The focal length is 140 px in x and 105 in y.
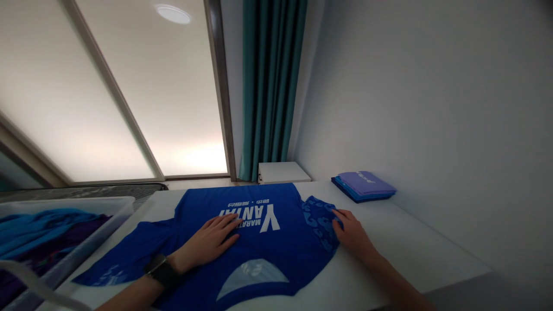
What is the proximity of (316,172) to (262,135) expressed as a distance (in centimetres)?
67.1

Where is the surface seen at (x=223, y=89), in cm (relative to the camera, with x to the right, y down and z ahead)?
(-42.5, -73.7, 110.3)

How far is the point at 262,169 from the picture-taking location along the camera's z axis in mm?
1377

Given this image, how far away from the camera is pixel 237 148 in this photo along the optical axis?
4.665 feet

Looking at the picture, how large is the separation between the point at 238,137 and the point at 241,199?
38.55 inches

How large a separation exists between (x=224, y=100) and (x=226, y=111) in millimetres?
111

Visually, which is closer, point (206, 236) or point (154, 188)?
point (206, 236)

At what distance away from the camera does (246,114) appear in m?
1.146

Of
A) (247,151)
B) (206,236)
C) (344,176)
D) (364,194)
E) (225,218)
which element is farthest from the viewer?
(247,151)

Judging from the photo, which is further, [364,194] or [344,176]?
[344,176]

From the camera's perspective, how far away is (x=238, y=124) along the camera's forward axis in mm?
1238

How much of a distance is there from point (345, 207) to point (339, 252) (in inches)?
9.04

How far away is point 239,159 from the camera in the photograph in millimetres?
1491

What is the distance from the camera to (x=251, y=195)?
1.744ft

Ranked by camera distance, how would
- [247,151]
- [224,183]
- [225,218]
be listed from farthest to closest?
[224,183] → [247,151] → [225,218]

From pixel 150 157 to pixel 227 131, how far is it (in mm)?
1023

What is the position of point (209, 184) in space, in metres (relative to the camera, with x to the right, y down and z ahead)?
(-0.888, 0.485, 1.810)

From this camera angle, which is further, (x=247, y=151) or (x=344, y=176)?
(x=247, y=151)

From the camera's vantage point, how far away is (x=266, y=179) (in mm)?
1319

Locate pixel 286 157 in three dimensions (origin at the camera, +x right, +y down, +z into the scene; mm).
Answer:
(117, 5, 1514)

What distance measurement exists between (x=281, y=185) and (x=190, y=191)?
14.56 inches

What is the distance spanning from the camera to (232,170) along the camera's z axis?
5.423 ft

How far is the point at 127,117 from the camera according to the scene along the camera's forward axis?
122.8 centimetres
